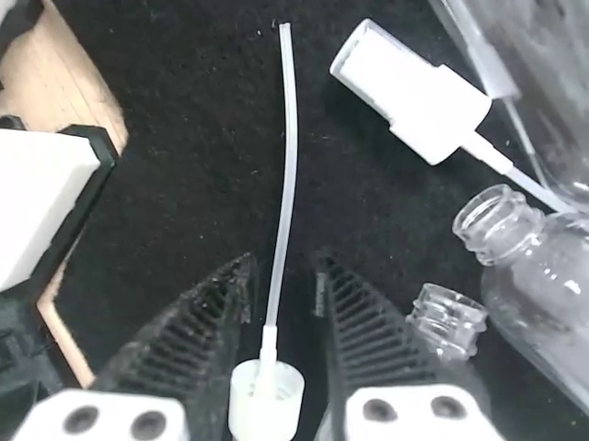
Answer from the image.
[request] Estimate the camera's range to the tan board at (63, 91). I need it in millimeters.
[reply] The camera is 137mm from the tan board at (63, 91).
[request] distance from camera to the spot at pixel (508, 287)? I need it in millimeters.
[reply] 109mm.
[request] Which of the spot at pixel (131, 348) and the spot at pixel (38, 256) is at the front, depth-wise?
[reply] The spot at pixel (131, 348) is in front.
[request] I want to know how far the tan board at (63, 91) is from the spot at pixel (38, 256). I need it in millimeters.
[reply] approx 55mm
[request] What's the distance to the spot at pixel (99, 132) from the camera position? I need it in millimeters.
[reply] 136mm from the camera.
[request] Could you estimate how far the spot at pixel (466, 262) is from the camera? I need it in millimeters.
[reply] That's 135mm.
